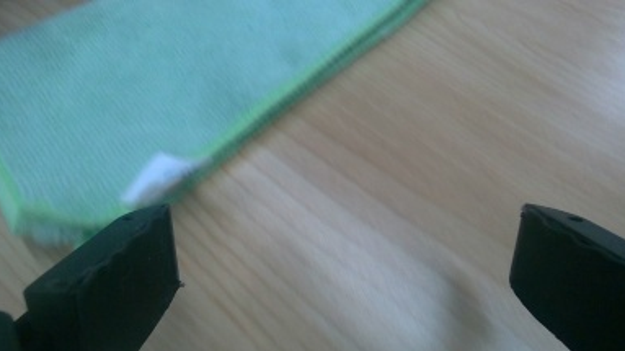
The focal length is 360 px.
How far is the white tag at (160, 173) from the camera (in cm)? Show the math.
Actual size ~ 1.4 cm
Edge pixels: (150, 160), (173, 189)
Size in the image = sqrt((173 - 150)**2 + (189 - 160)**2) = 37 px
Depth = focal length * actual size / size in the image = 360 * 1.4 / 37 = 13.6 cm
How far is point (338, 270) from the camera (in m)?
0.122
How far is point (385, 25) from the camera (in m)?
0.172
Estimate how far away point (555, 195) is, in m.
0.130
